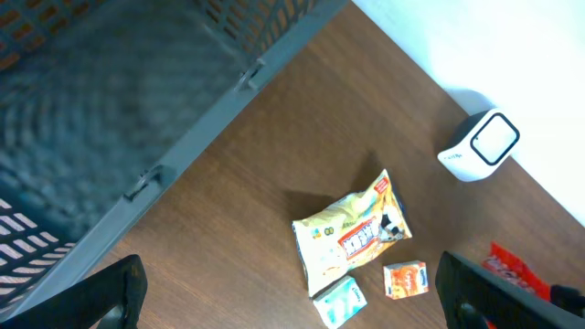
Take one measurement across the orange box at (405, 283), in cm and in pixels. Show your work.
Real size ≈ 5.8 cm
Opposite edges: (402, 263), (408, 296)
Size in the image = √((408 - 402)² + (296 - 263)²) = 34 px
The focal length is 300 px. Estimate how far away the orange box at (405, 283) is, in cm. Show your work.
Distance from the camera = focal length · real size / size in the image = 300 · 5.8 / 34 = 51.2 cm
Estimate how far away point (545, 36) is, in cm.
44.1
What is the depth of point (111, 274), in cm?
7.8
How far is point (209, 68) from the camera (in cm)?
45.8
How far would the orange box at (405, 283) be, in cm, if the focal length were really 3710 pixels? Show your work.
Distance from the camera = focal length · real size / size in the image = 3710 · 5.8 / 34 = 632.9 cm
